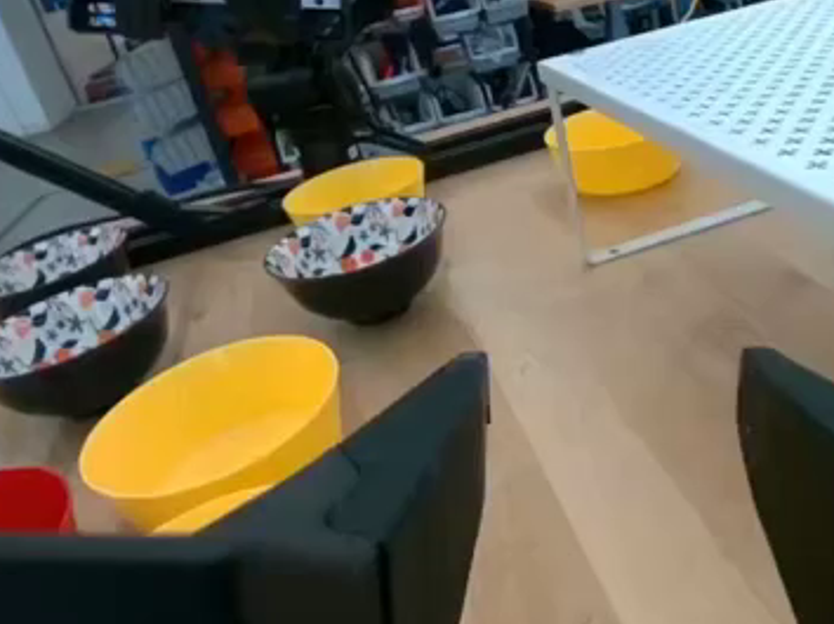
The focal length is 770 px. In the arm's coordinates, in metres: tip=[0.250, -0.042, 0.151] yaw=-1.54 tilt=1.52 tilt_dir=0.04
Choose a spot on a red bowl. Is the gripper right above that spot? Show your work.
Red bowl: pixel (15, 500)
Where the gripper would land: below the image
Offset right in the image ~ -0.260 m
Offset up in the image ~ 0.158 m
Image right, in the arm's axes = (cos(yaw), sin(yaw)) = (cos(-1.54), sin(-1.54)) = (0.031, -1.000)
Image up, in the arm's axes = (-sin(yaw), cos(yaw)) = (1.000, 0.031)
Move = offset right * image right + offset up * image up = -0.260 * (0.031, -1.000) + 0.158 * (1.000, 0.031) = (0.150, 0.265) m
Goal = tip + move = (0.250, -0.042) + (0.150, 0.265) = (0.400, 0.223) m
Length of the move = sqrt(0.150**2 + 0.265**2) = 0.305 m
Lined up (within 0.02 m)? 0.305 >= 0.02, so no
